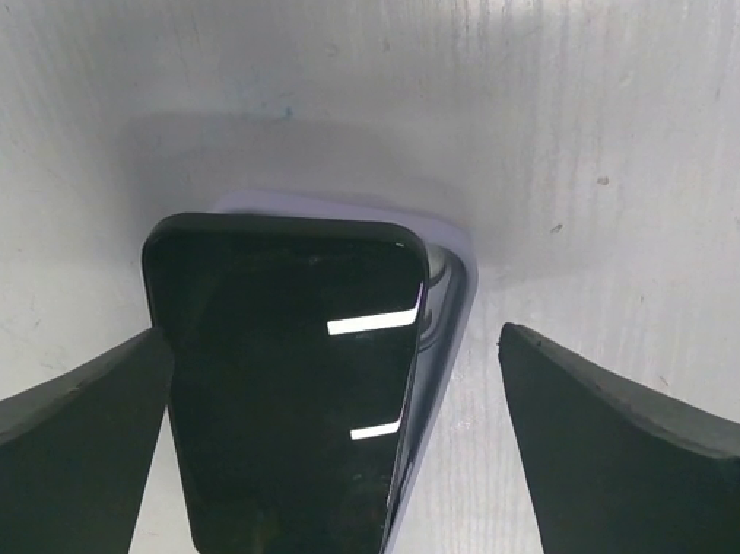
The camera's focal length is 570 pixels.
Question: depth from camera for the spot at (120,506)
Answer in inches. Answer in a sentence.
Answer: From the lens, the spot at (120,506) is about 4.4 in away.

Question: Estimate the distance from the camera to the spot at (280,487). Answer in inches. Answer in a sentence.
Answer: Relative to the camera, the spot at (280,487) sits at a depth of 7.5 in.

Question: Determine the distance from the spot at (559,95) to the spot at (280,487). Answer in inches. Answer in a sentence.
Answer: The actual distance between the spot at (559,95) and the spot at (280,487) is close to 5.8 in.

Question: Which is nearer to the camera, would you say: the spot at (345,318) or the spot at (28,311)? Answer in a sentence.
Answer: Between the spot at (345,318) and the spot at (28,311), the lens is nearest to the spot at (345,318).

